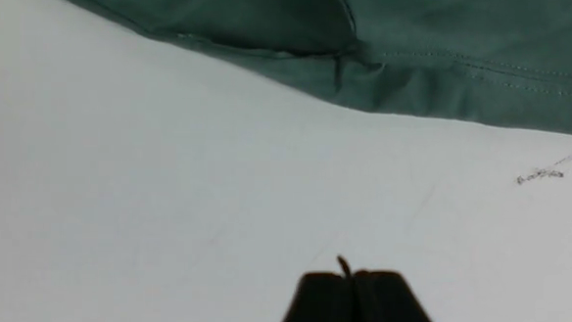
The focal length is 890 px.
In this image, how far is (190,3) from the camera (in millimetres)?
352

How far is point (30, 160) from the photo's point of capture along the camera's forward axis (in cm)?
36.3

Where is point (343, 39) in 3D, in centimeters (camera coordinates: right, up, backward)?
(2.2, 4.6, -33.5)

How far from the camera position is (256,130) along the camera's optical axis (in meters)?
0.342

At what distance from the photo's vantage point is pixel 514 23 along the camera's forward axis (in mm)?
324

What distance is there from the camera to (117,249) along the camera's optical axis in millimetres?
352

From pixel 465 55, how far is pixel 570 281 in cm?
8.9

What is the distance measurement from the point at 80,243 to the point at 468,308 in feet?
0.498

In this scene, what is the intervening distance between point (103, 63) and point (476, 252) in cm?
16.4

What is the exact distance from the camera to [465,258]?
0.323 meters

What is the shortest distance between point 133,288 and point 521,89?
0.166 metres

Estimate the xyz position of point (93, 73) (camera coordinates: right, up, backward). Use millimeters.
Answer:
(-77, 35, -360)

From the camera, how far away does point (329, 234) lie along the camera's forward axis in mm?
333

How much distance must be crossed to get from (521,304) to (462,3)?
4.41 inches

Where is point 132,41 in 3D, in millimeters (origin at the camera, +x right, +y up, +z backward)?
(-61, 48, -357)

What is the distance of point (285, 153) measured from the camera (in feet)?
1.112

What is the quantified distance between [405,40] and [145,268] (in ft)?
0.436

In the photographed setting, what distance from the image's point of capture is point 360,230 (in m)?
0.331
